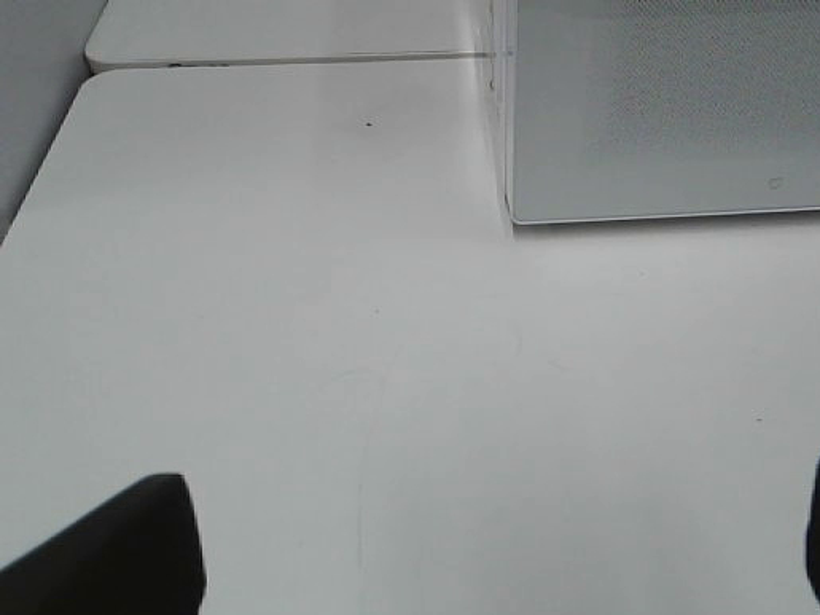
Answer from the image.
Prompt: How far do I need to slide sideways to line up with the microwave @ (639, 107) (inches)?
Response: 3.3in to the right

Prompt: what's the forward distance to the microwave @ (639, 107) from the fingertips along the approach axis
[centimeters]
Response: about 38.6cm

